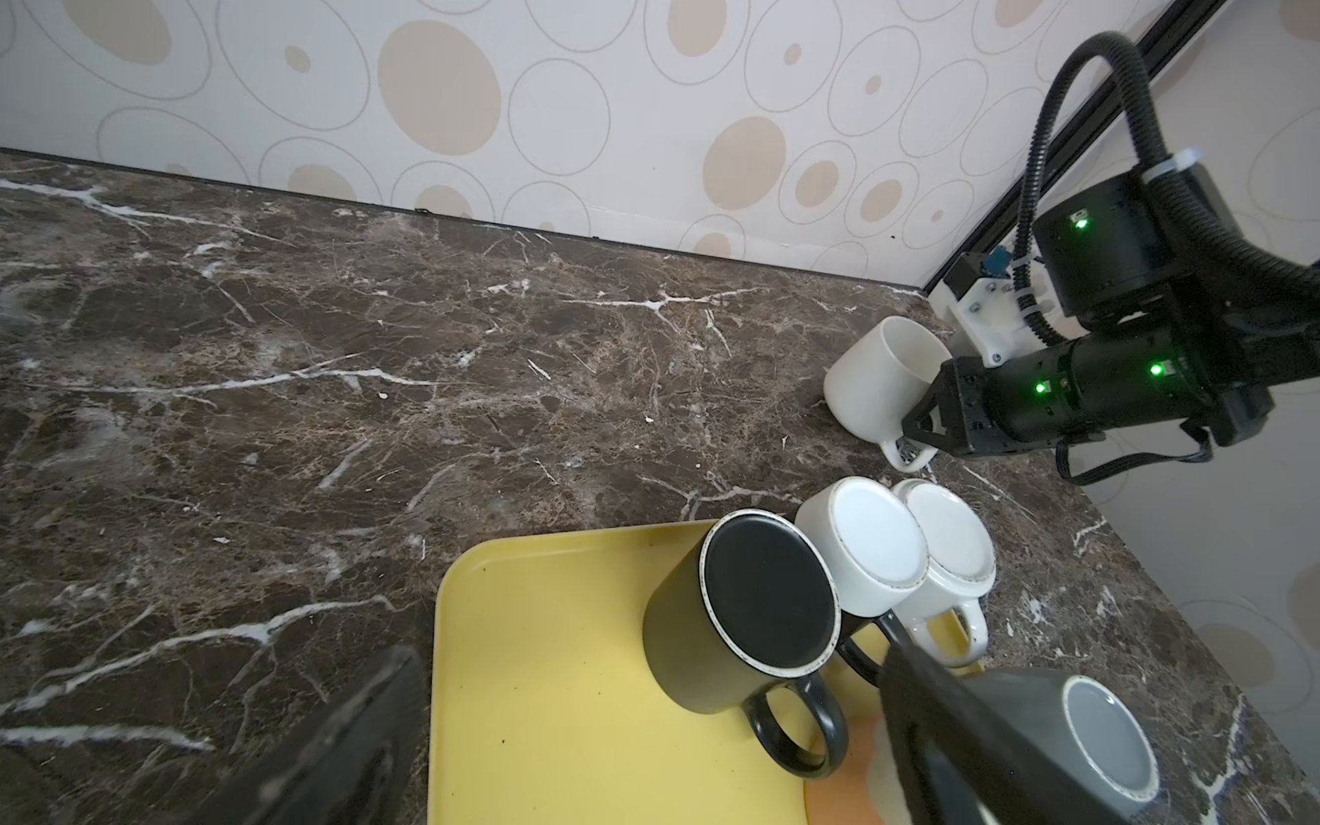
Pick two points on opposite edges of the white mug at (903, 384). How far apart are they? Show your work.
True span ≈ 11.6 cm
Endpoints: (861, 438), (939, 340)
Span in the image = sqrt((939 - 861)^2 + (438 - 340)^2) = 125 px
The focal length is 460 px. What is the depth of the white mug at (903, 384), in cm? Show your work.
Distance from the camera = focal length * true span / span in the image = 460 * 11.6 / 125 = 42.7 cm
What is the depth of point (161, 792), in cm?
19.9
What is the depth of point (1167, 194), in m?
0.228
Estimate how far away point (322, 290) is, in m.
0.378
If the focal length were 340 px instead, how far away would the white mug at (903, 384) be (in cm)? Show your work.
Distance from the camera = focal length * true span / span in the image = 340 * 11.6 / 125 = 31.6 cm
